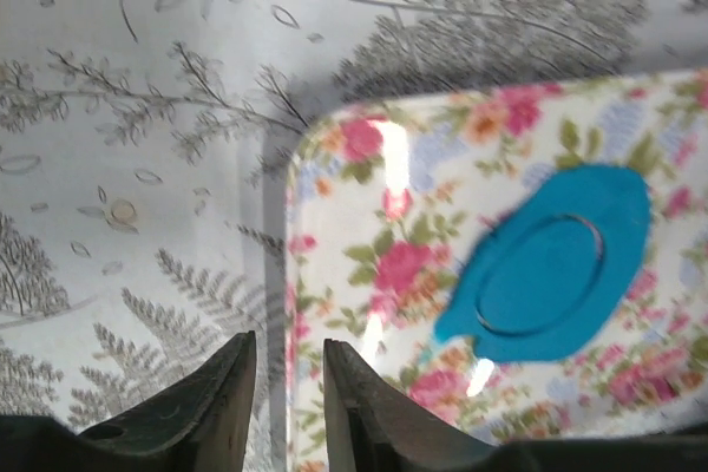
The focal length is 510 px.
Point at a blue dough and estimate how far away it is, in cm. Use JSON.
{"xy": [554, 266], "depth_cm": 23.4}
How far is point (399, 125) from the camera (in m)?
0.175
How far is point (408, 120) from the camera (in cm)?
17.5
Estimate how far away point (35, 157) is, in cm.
14.5
